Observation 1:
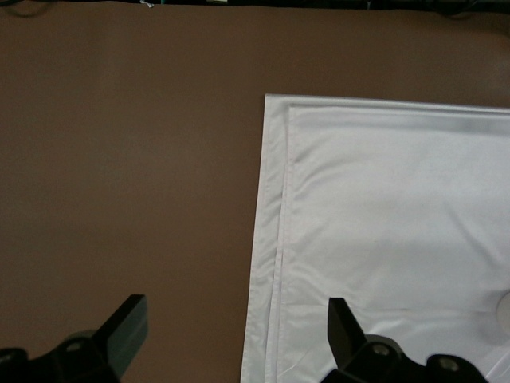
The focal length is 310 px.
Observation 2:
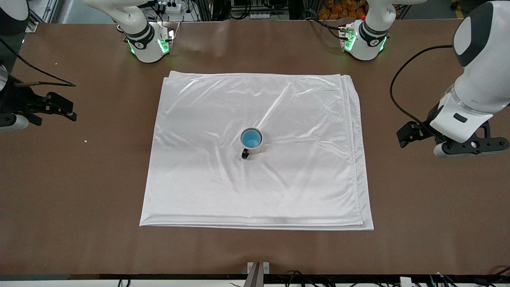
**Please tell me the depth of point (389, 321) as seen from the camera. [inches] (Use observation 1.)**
21.5 inches.

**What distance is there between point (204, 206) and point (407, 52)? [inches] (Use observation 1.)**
About 17.4 inches, straight-line.

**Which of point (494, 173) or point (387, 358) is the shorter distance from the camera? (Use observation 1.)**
Point (387, 358), by the look of it.

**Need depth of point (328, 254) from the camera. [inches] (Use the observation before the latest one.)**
It's about 21.5 inches away.

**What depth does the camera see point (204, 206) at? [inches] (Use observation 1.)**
21.9 inches or so.

